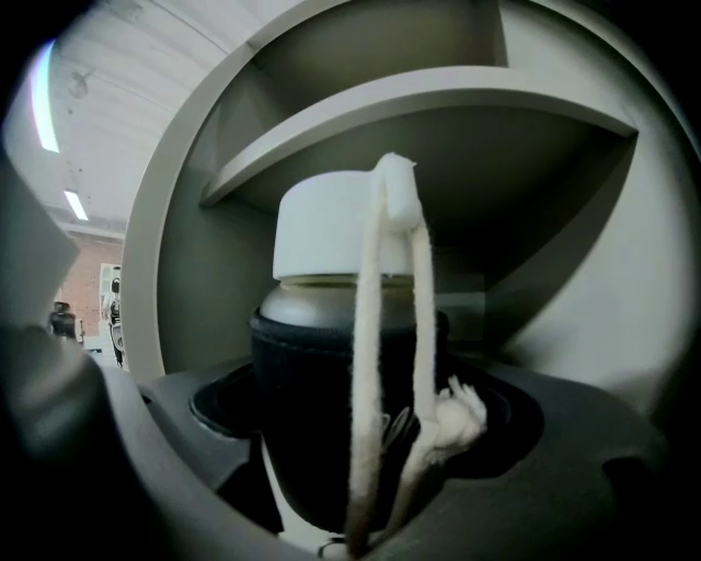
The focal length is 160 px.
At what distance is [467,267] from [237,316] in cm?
41.3

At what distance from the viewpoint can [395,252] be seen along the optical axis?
74 mm

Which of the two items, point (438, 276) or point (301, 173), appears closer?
point (301, 173)

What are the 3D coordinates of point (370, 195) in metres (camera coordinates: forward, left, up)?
(0.073, -0.009, 0.038)

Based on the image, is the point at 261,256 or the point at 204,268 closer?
the point at 204,268

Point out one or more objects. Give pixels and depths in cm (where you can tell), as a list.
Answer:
- cup [318,418]: 6.5 cm
- white lid [329,231]: 7.4 cm
- white cord [374,362]

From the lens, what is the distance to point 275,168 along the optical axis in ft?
0.297

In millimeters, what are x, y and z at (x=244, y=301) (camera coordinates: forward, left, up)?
(136, 99, -23)

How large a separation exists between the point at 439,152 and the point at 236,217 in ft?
0.555

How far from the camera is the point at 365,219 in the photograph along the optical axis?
74 mm

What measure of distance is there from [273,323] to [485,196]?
179 mm

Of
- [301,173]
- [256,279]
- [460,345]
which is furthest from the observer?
[460,345]

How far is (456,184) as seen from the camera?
100 millimetres

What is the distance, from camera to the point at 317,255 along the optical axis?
0.075 meters

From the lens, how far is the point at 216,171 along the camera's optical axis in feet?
0.333

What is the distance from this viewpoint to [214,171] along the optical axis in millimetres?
100

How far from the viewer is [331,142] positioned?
0.071 m

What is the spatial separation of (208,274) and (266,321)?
85mm
